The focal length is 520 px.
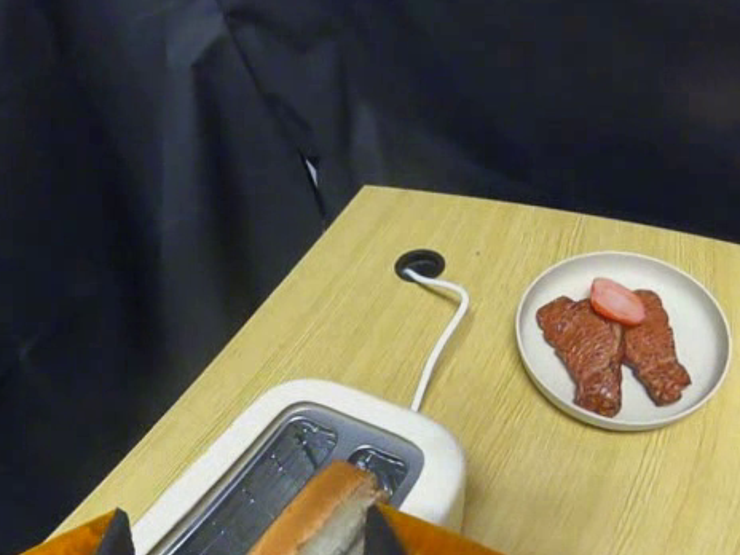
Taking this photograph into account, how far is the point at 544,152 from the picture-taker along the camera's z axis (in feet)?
2.31

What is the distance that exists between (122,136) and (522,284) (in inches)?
25.91

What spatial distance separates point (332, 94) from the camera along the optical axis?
851 millimetres

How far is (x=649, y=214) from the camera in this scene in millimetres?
653

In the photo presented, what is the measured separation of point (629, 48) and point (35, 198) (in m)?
0.83

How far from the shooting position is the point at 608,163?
0.65m

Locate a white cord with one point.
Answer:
[442,340]

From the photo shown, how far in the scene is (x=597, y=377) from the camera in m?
0.39

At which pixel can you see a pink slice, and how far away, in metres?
(616, 300), 0.439 metres

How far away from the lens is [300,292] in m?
0.59

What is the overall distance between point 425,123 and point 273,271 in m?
0.45

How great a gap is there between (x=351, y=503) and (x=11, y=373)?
27.78 inches

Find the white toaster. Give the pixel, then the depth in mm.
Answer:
(318, 452), 242 mm

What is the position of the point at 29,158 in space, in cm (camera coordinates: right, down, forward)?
(-47.8, -20.9, 62.3)

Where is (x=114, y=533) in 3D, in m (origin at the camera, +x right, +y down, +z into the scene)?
(-0.062, 0.076, 0.107)

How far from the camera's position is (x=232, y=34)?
0.80 m

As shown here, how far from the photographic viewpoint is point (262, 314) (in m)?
0.58

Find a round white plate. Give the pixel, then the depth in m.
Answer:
(692,318), 0.427 m

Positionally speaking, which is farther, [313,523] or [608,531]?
[608,531]

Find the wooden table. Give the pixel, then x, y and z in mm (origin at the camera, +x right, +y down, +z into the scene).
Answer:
(646, 507), at (219, 185, 315)

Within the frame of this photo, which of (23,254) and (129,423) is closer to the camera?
(23,254)

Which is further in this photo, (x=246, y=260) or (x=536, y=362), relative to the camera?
(x=246, y=260)
